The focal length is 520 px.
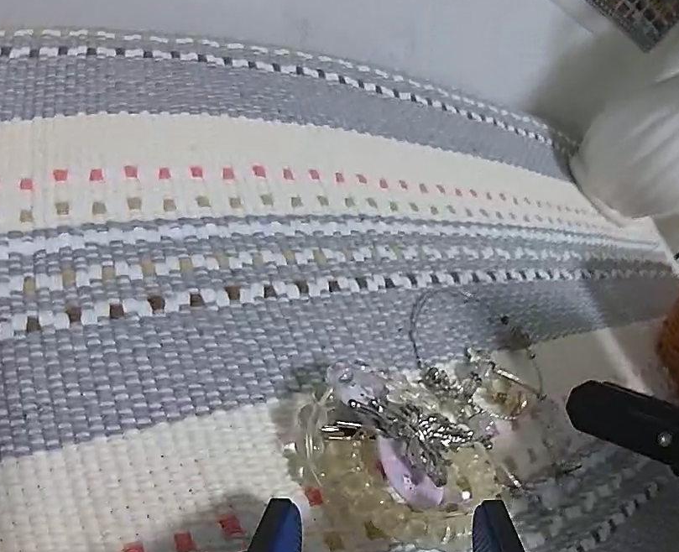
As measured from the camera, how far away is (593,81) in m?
0.387

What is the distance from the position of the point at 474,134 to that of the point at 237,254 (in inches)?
8.05

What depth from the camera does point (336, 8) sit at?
269 mm

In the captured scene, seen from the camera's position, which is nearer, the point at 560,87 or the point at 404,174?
the point at 404,174

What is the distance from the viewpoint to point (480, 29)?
0.313 m

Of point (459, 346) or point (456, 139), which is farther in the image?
point (456, 139)

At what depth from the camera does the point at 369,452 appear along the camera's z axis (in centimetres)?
12.9

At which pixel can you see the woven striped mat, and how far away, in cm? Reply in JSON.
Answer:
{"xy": [26, 324], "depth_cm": 12.6}

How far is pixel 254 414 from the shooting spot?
14.1cm

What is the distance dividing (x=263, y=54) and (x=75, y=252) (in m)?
0.150

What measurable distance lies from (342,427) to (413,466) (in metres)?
0.022

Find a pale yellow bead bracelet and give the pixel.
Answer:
(395, 500)

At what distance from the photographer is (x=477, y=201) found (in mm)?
275

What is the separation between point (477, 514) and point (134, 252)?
4.98 inches

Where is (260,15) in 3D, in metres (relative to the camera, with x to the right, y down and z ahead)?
(-0.045, -0.143, 0.255)

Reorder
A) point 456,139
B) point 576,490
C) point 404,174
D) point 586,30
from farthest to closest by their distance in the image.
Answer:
1. point 586,30
2. point 456,139
3. point 404,174
4. point 576,490

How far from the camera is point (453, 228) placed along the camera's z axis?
0.247 meters

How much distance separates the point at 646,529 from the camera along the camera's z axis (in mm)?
179

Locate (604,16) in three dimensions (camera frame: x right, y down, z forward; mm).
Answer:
(192, -211, 325)
